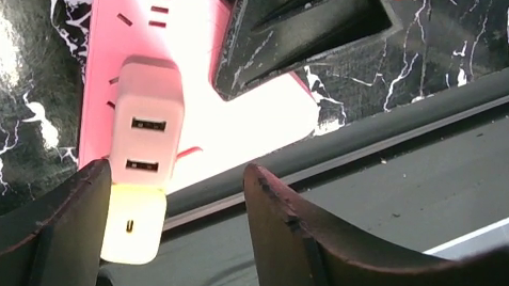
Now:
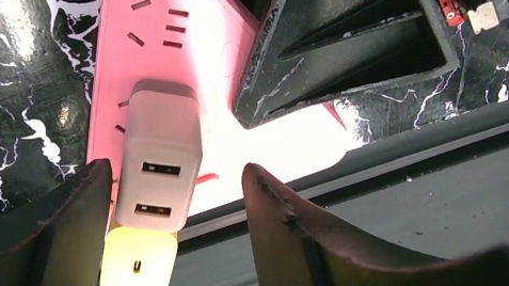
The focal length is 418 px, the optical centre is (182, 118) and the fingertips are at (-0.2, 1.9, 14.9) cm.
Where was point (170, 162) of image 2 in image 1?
[157, 118]
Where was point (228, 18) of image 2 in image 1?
out of view
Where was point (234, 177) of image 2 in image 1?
[216, 151]
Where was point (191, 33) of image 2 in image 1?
[173, 13]
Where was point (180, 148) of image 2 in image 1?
[165, 105]
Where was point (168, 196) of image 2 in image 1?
[155, 151]
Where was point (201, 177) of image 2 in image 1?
[185, 150]
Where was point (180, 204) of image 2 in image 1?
[167, 159]
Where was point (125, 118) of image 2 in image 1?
[115, 94]
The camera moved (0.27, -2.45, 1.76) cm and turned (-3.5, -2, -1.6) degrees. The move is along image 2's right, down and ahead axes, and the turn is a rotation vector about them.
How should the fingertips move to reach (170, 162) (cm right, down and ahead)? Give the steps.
In image 1: (157, 118)
Lens distortion: small
Without the rotation = (157, 118) rotated by (3.5, 2, 1.6) degrees = (172, 92)
Parallax in y = 92 - 162 = -70 px
Pixels from centre = 92 - 118 = -26 px
Depth = (focal length · move down - pixels from centre · move ahead) / parallax = (418 · (-2.45) - (-26) · 1.76) / (-70) = (-1024.1 - (-45.76)) / (-70) = -978.34 / (-70) = 14.0 cm
Right of the camera = (x - centre x) · depth / focal length = (170 - 182) · 14.0 / 418 = -0.4 cm
Down from the camera = (y - centre y) · depth / focal length = (162 - 118) · 14.0 / 418 = 1.5 cm
Offset = (right, down, depth) - fingertips = (-0.4, 1.5, 14.0) - (-0.2, 1.9, 14.9) = (-0.2, -0.4, -0.9) cm
Between the fingers? maybe
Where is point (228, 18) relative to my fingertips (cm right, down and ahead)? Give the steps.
In image 1: out of view, so can't triangulate
Estimated depth ≈ 15.6 cm
Right of the camera = (x - centre x) · depth / focal length = (228 - 182) · 15.6 / 418 = 1.7 cm
Down from the camera = (y - centre y) · depth / focal length = (18 - 118) · 15.6 / 418 = -3.7 cm
Offset = (right, down, depth) - fingertips = (1.7, -3.7, 15.6) - (-0.2, 1.9, 14.9) = (1.9, -5.6, 0.7) cm
Between the fingers? no
